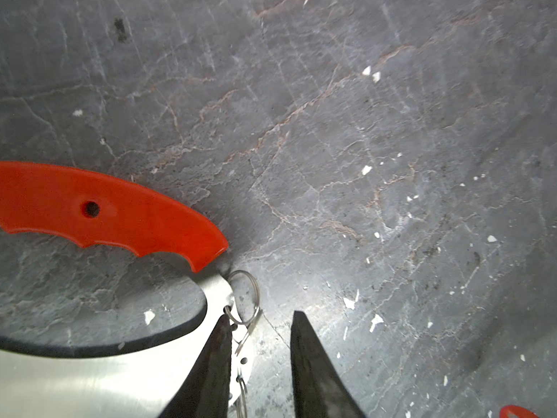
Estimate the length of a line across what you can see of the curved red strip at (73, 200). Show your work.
True size ≈ 2.8 cm
Opposite edges: (68, 240), (78, 168)
Size in pixels = √((78 - 68)² + (240 - 168)²) = 73 px
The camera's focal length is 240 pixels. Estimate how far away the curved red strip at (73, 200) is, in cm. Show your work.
Distance from the camera = focal length × true size / size in pixels = 240 × 2.8 / 73 = 9.2 cm
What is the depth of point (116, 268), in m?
0.110
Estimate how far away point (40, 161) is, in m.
0.100
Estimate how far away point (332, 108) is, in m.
0.136
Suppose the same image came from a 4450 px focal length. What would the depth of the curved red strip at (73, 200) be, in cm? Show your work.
Distance from the camera = focal length × true size / size in pixels = 4450 × 2.8 / 73 = 170.7 cm
